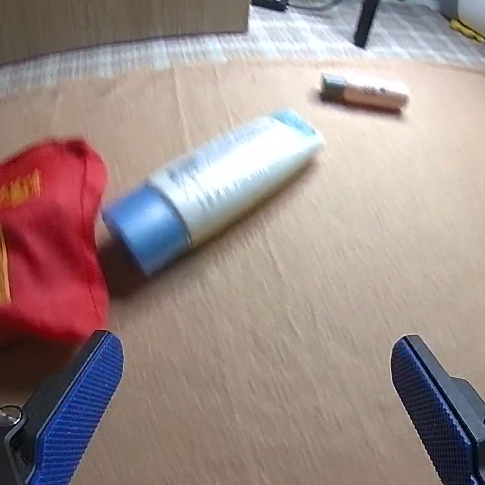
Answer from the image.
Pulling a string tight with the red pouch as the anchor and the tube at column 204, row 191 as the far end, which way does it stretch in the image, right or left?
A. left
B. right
B

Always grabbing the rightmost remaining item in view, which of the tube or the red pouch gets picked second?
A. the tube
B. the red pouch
B

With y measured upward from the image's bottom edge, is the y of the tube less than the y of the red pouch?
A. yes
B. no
B

